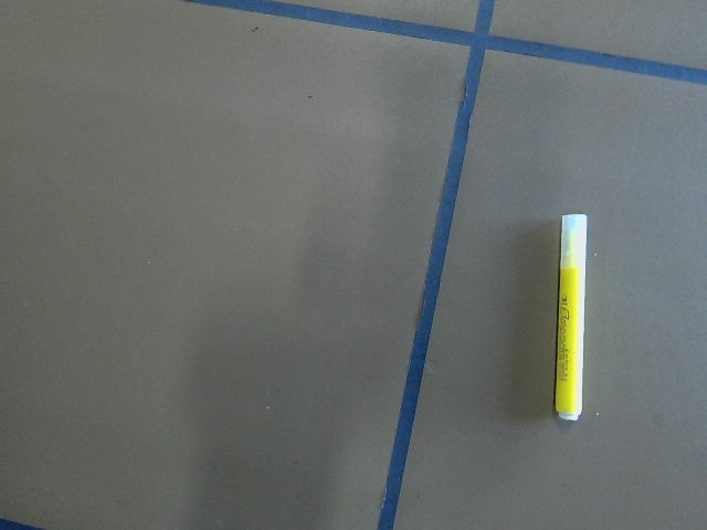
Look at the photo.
- Find the depth of pixel (133, 278). [centimetres]
= 36.5
- Length of the straight line joining pixel (271, 106) and pixel (242, 17) in centimetres?
= 7.2
- Has pixel (102, 138) got more than 90 cm of space between it and the camera?
= Nope
- Straight-line distance, pixel (458, 415) to pixel (102, 138) in centimetres?
= 32.2
- How far into the scene is pixel (589, 158), counting from the camera in centimetres?
= 35.1
- Need depth of pixel (242, 17) from the camera. [centimetres]
= 37.5
- the depth at pixel (271, 106) in centimetres?
= 36.8
